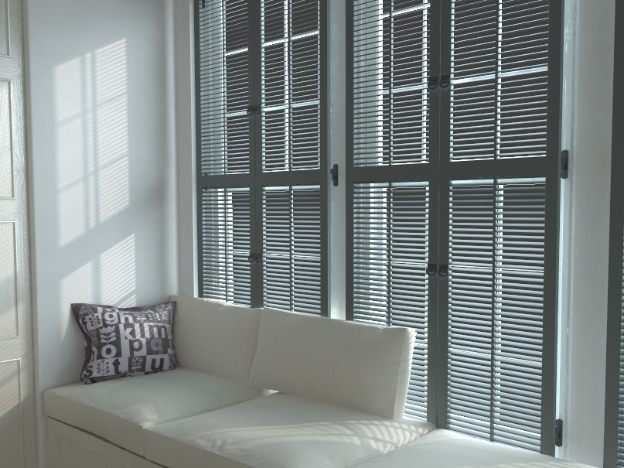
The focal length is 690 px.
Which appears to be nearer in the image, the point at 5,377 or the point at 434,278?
the point at 434,278

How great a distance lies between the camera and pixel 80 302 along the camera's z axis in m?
3.14

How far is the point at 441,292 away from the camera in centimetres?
251

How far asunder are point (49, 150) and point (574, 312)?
2.24 m

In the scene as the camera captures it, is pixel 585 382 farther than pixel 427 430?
No

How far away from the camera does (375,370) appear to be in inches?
101

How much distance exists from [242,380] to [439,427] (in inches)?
36.5

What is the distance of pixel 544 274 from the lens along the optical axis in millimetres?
2249

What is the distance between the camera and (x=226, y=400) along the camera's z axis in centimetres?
283

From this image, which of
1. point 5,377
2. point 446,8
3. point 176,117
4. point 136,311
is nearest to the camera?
point 446,8

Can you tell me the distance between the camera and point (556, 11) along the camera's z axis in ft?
7.22

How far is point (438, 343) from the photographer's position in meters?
2.52

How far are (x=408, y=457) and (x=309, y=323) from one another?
2.73 ft

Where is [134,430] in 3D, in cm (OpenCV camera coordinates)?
(-66, 74, 253)

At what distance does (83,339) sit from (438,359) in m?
1.66

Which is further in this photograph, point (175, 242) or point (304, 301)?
point (175, 242)

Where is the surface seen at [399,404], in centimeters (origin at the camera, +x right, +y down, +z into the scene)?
(32, 63, 252)

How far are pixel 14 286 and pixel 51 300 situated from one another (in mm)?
173

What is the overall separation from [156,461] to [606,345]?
5.15 feet

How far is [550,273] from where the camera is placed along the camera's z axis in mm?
2236

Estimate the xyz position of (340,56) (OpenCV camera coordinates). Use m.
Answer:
(0.12, -0.73, 2.85)

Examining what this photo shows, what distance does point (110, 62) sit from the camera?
10.6 feet

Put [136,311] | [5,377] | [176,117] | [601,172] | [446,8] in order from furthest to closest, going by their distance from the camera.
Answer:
1. [176,117]
2. [136,311]
3. [5,377]
4. [446,8]
5. [601,172]
